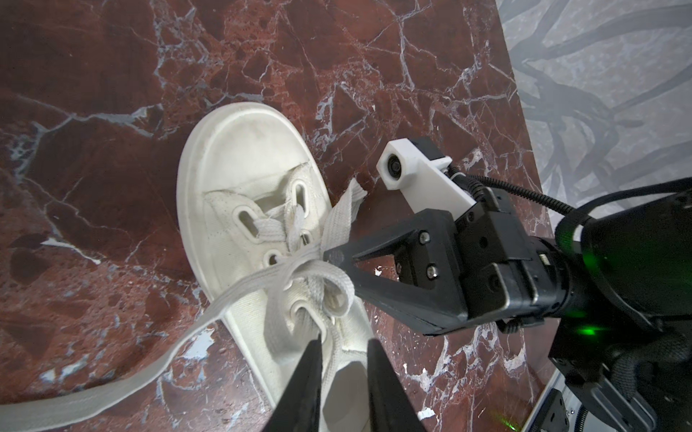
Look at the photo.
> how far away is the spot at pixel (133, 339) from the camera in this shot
151 mm
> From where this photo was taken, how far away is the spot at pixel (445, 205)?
182 mm
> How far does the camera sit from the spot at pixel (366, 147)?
254 mm
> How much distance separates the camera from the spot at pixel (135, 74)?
162 mm
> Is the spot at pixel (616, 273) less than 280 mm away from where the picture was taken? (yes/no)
yes
